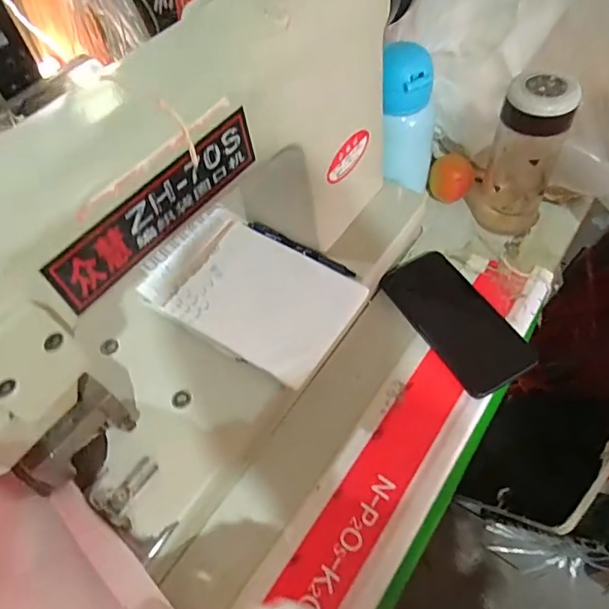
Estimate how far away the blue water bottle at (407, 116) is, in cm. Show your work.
Opposite edges: (408, 41), (407, 189)
True size: about 16.5 cm
Apparent size = sqrt((408 - 407)^2 + (189 - 41)^2) = 148 px
Focal length: about 500 px
Depth = focal length * true size / apparent size = 500 * 16.5 / 148 = 55.7 cm
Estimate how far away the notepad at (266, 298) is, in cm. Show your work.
Opposite edges: (163, 245), (335, 345)
True size: about 20.1 cm
Apparent size = sqrt((335 - 163)^2 + (345 - 245)^2) = 199 px
Depth = focal length * true size / apparent size = 500 * 20.1 / 199 = 50.5 cm
